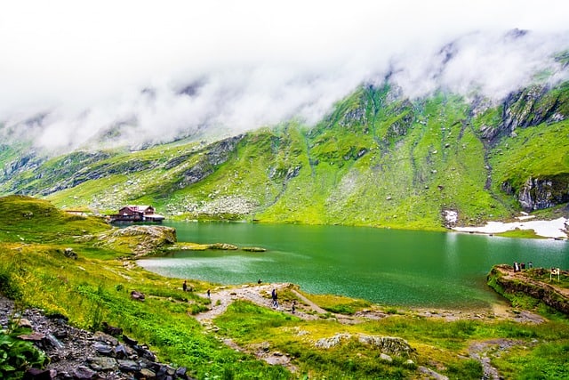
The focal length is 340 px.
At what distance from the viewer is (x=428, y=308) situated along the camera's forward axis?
60906mm

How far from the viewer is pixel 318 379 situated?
20.4 meters

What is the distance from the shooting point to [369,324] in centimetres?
4269

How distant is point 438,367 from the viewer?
2497 centimetres

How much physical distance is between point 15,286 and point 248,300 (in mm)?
41061

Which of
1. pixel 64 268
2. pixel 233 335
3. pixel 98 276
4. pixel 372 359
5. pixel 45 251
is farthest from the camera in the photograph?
pixel 45 251

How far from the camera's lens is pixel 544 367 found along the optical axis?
84.4 ft

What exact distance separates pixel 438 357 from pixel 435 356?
0.96 ft

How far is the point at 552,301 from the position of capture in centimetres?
6200

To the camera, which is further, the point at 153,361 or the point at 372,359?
the point at 372,359

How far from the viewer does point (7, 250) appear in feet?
87.0

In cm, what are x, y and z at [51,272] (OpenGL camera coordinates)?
(-1954, -692, -2838)

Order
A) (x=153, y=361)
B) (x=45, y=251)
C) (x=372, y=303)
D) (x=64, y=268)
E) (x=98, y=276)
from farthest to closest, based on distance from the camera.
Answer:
(x=372, y=303), (x=45, y=251), (x=98, y=276), (x=64, y=268), (x=153, y=361)

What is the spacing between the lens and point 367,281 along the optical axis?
79.8 meters

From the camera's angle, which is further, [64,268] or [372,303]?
[372,303]

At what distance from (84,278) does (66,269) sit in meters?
3.79

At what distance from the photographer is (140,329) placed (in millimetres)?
20641

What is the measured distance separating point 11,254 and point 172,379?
21401 millimetres

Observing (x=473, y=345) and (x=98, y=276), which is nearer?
(x=473, y=345)

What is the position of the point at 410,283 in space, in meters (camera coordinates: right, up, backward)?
(29.18, -21.66, -78.62)

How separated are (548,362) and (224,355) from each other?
83.6ft

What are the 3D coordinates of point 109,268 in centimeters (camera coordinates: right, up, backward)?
(-3669, -1643, -7119)

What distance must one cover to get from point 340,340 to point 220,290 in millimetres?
38460
